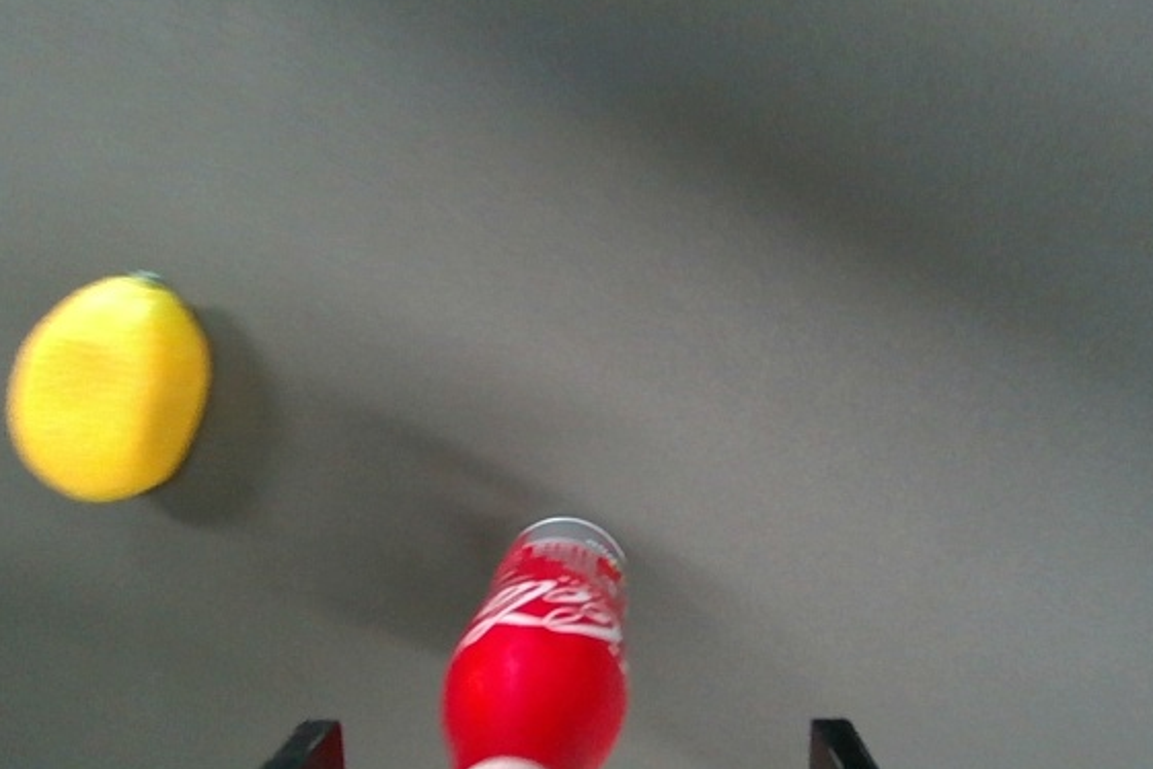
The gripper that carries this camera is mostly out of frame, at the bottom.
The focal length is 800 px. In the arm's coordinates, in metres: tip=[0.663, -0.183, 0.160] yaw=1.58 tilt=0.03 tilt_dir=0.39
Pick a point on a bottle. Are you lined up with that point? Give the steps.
Bottle: pixel (535, 718)
Where the gripper would land: (576, 651)
Offset right in the picture ≈ -0.008 m
Offset up in the picture ≈ -0.006 m
Picture right, in the arm's axes = (cos(yaw), sin(yaw)) = (cos(1.58), sin(1.58)) = (-0.009, 1.000)
Picture up, in the arm's axes = (-sin(yaw), cos(yaw)) = (-1.000, -0.009)
Move = offset right × picture right + offset up × picture up = -0.008 × (-0.009, 1.000) + (-0.006) × (-1.000, -0.009) = (0.006, -0.008) m
Goal = tip + move = (0.663, -0.183) + (0.006, -0.008) = (0.669, -0.191) m
Distance to move = √(0.006² + (-0.008)²) = 0.010 m
Lined up (within 0.02 m)? 0.010 < 0.02, so yes
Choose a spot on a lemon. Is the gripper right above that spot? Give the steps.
Lemon: pixel (107, 385)
Where the gripper would land: (576, 651)
Offset right in the picture ≈ -0.155 m
Offset up in the picture ≈ 0.063 m
Picture right, in the arm's axes = (cos(yaw), sin(yaw)) = (cos(1.58), sin(1.58)) = (-0.009, 1.000)
Picture up, in the arm's axes = (-sin(yaw), cos(yaw)) = (-1.000, -0.009)
Move = offset right × picture right + offset up × picture up = -0.155 × (-0.009, 1.000) + 0.063 × (-1.000, -0.009) = (-0.062, -0.156) m
Goal = tip + move = (0.663, -0.183) + (-0.062, -0.156) = (0.601, -0.339) m
Distance to move = √((-0.062)² + (-0.156)²) = 0.168 m
Lined up (within 0.02 m)? 0.168 ≥ 0.02, so no
